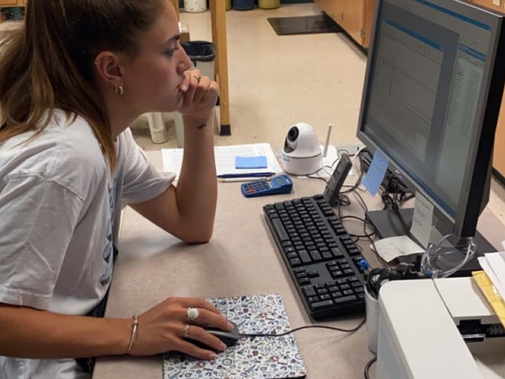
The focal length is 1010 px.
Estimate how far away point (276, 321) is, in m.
1.499
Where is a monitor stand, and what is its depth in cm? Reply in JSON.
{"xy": [403, 227], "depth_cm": 173.0}
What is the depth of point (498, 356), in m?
1.229
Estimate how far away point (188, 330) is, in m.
1.434
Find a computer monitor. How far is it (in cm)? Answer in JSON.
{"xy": [434, 99], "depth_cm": 152.5}
